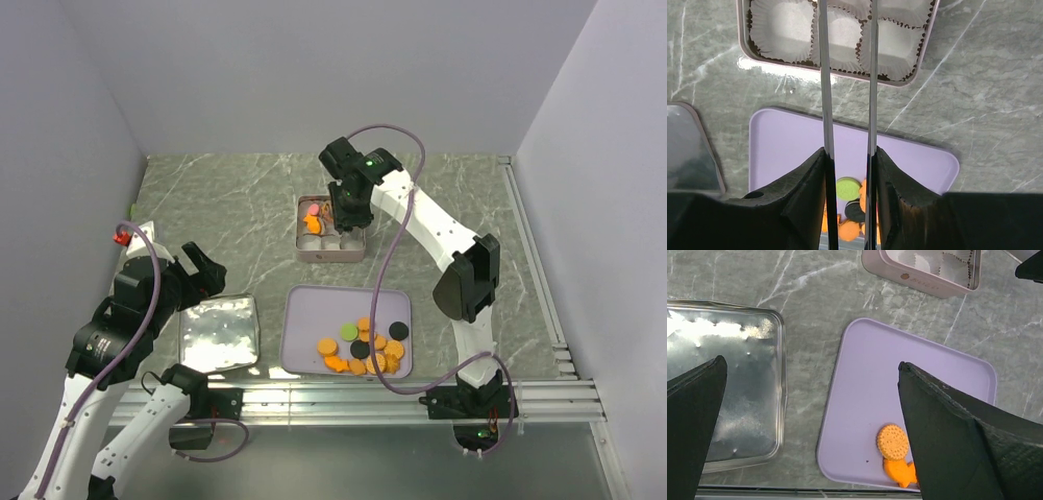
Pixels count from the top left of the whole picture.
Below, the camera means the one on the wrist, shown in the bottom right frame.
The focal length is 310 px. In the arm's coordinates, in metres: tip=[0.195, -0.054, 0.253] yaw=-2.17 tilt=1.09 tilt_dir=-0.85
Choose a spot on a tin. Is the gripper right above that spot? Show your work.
Tin: pixel (921, 282)
Where the gripper would land: (730, 371)
Error right in the picture ≈ 0.267 m
Error up in the picture ≈ 0.138 m
Picture right, in the arm's axes = (cos(yaw), sin(yaw)) = (cos(-2.17), sin(-2.17)) = (-0.564, -0.826)
Picture up, in the arm's axes = (-sin(yaw), cos(yaw)) = (0.826, -0.564)
Move = error right × picture right + error up × picture up = 0.267 × (-0.564, -0.826) + 0.138 × (0.826, -0.564) = (-0.037, -0.298) m
Goal = tip + move = (0.195, -0.054) + (-0.037, -0.298) = (0.158, -0.352) m
Distance to move = √((-0.037)² + (-0.298)²) = 0.300 m
Lined up (within 0.02 m)? 0.300 ≥ 0.02, so no
